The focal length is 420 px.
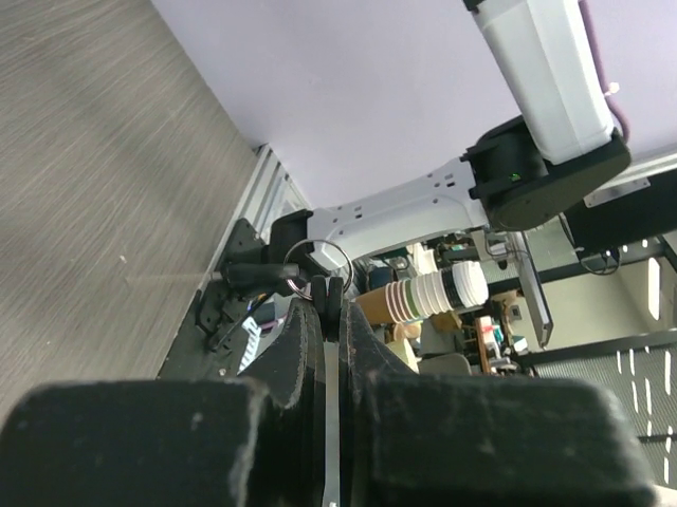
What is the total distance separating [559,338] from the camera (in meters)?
4.11

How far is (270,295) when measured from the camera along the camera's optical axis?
1.786ft

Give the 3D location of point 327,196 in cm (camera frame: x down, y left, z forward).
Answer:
(-12.2, 2.5, 86.5)

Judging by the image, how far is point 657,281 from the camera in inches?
161.32

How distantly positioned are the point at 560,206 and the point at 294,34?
0.48 metres

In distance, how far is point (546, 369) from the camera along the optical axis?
4.04m

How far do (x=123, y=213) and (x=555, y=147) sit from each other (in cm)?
42.4

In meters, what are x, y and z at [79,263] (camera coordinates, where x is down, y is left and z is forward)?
(0.007, 0.238, 0.376)

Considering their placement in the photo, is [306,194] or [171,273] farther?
[306,194]

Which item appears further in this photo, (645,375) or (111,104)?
(645,375)

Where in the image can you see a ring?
(317, 259)

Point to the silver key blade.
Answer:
(331, 412)

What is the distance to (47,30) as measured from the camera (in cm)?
41.2

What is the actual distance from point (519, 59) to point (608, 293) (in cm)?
468.6

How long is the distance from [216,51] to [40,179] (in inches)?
15.77

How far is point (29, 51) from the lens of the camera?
0.39 m

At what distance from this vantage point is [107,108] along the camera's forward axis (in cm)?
45.6

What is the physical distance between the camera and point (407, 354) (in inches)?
30.44

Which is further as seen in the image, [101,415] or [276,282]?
[276,282]
